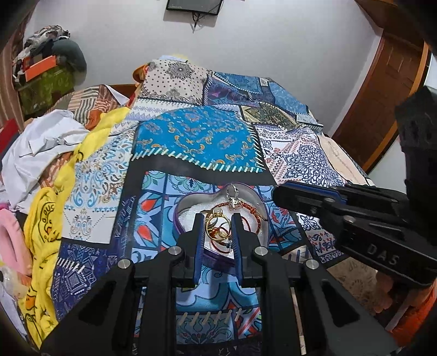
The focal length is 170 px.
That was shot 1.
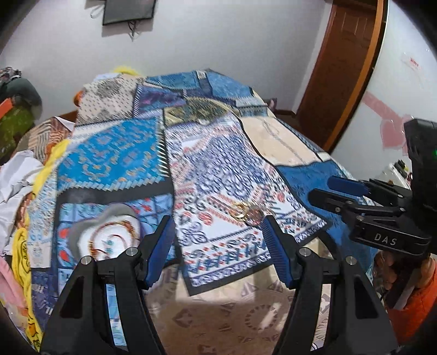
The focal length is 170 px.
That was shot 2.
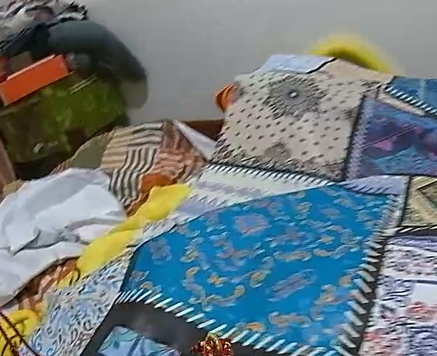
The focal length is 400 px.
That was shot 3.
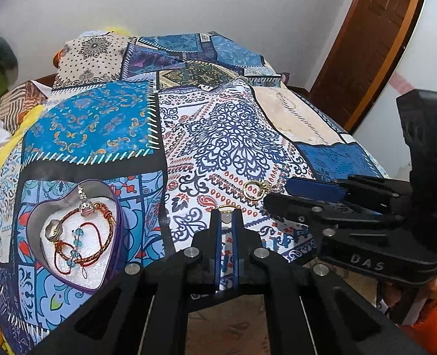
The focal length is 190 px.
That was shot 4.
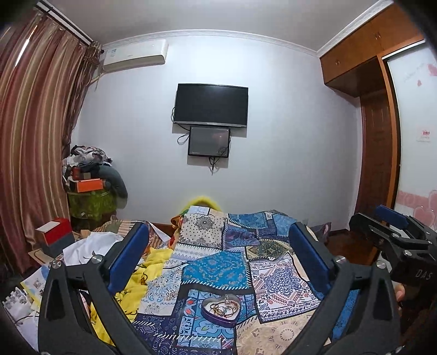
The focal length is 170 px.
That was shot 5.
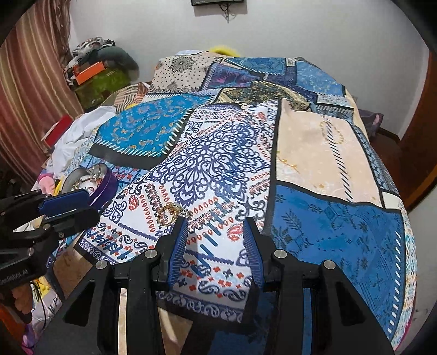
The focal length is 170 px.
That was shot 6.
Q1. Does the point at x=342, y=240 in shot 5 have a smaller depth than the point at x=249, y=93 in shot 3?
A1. No

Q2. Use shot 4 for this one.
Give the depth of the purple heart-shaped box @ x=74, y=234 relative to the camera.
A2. About 12.3 centimetres

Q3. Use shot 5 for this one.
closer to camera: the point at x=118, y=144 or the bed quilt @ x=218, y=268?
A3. The bed quilt @ x=218, y=268

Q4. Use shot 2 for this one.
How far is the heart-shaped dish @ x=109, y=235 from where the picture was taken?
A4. About 15.6 centimetres

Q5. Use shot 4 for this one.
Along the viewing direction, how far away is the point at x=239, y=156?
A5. About 19.1 centimetres

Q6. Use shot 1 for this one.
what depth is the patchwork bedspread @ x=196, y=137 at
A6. About 29.0 centimetres

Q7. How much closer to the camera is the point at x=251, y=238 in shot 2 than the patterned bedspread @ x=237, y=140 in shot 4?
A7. 3.2 centimetres

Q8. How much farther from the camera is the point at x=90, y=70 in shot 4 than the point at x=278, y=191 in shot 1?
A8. 25.3 centimetres

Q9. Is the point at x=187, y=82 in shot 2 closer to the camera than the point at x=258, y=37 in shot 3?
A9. Yes

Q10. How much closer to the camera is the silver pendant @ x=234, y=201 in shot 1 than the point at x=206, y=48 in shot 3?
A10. 143.4 centimetres

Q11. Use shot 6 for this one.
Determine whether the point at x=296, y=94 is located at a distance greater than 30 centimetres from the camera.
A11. Yes

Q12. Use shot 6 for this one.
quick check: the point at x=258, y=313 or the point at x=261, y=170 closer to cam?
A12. The point at x=258, y=313

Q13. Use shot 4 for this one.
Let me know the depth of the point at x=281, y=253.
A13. About 12.9 centimetres

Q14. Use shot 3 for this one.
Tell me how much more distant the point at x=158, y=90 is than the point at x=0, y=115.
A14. About 24.7 centimetres

